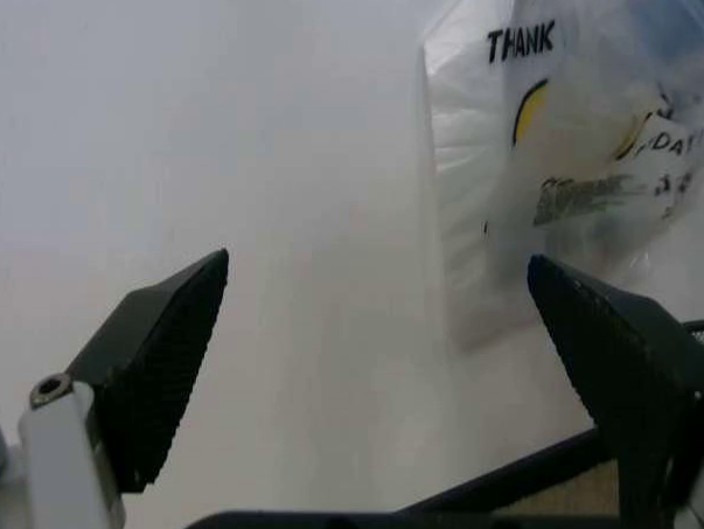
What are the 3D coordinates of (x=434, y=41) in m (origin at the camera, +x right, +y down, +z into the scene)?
(0.091, -0.183, 0.415)

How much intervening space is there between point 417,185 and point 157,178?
11.50 inches

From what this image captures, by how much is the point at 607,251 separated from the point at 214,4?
52.5cm

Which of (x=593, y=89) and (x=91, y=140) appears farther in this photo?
(x=593, y=89)

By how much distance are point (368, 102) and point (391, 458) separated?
355mm

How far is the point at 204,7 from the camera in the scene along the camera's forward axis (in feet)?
1.235

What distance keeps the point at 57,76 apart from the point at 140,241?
14.0 centimetres

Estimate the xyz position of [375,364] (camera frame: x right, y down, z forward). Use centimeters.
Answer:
(3.0, 9.8, 49.4)

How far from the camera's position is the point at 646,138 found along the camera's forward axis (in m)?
0.494

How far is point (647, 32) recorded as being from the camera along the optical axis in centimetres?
45.7

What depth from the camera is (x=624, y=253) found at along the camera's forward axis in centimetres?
51.3

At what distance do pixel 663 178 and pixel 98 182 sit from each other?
0.705 meters

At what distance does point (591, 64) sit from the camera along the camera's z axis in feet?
1.469

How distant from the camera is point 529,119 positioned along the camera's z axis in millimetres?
440

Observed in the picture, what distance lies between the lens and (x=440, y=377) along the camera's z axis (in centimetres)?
51.6

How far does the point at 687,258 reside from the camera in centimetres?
55.9

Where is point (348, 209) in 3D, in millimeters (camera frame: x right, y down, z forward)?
(-4, -48, 446)

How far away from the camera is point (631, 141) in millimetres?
483

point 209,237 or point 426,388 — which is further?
point 426,388

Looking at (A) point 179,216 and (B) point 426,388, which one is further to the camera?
(B) point 426,388

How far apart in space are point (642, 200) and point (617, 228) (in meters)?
0.053
